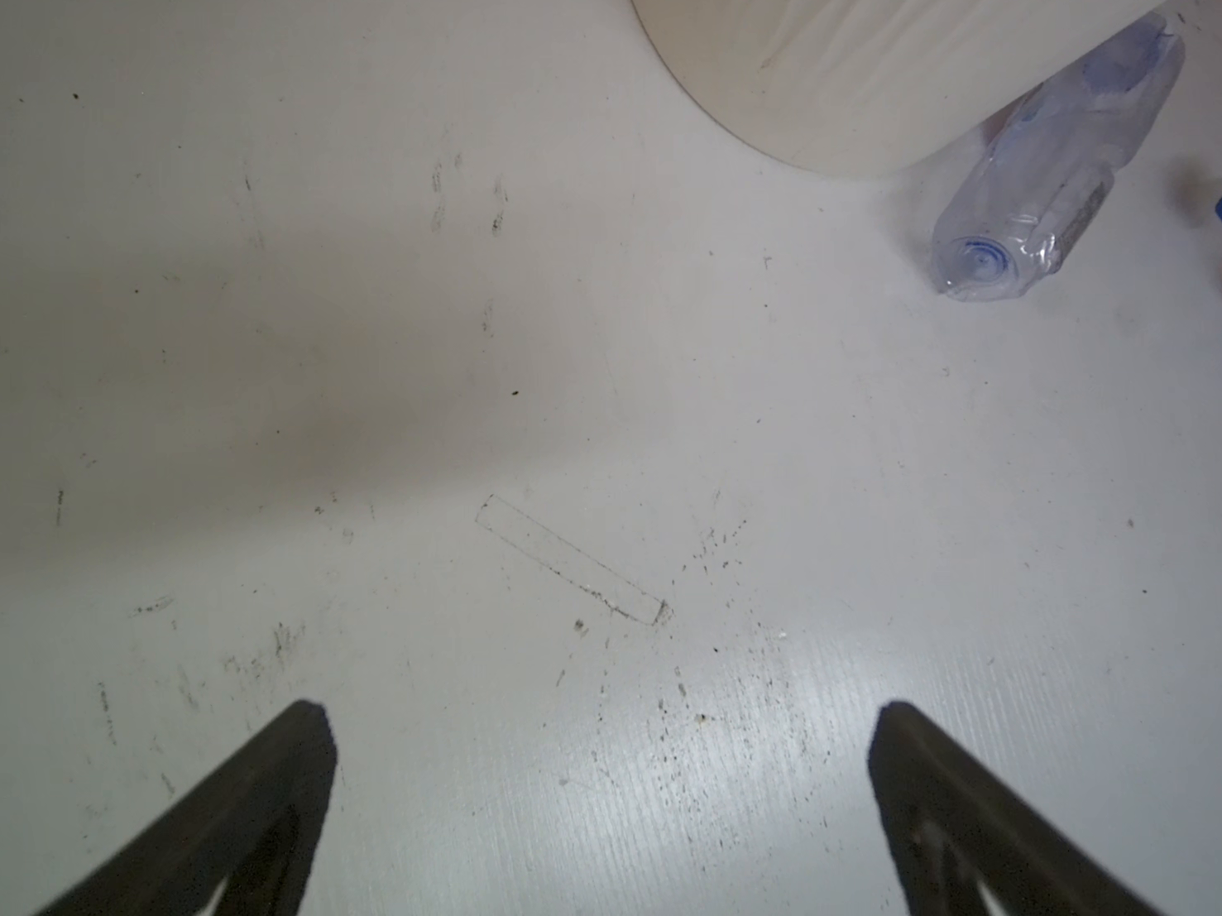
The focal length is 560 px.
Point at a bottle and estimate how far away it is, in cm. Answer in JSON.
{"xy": [1016, 218], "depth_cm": 23.8}
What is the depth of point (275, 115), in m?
0.220
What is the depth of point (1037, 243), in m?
0.239
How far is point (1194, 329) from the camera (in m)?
0.316
